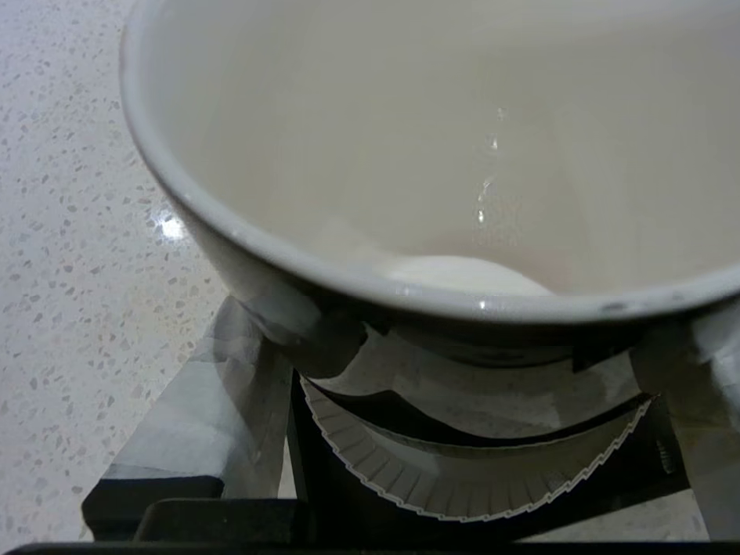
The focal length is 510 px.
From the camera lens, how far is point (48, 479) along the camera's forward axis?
18.5 centimetres

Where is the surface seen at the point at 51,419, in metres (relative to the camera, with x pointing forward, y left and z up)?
(0.194, 0.114, -0.051)

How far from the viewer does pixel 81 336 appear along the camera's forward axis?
205 mm

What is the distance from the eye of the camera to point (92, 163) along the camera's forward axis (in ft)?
0.788

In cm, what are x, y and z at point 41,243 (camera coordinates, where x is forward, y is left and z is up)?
(22.9, 13.7, 1.4)

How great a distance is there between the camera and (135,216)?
222 mm

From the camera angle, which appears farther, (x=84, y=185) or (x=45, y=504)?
(x=84, y=185)

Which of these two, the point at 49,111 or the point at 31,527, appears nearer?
the point at 31,527

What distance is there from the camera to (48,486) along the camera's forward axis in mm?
184

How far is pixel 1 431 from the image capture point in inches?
7.77

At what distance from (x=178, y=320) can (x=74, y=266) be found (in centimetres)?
5.8

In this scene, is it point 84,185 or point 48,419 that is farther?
point 84,185

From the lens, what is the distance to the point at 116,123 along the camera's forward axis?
24.7 cm

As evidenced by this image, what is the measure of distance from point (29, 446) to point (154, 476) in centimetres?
15.1

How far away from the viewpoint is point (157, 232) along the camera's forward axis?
0.215m

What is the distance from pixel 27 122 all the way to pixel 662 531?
311 millimetres

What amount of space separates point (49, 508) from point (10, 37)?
247 millimetres
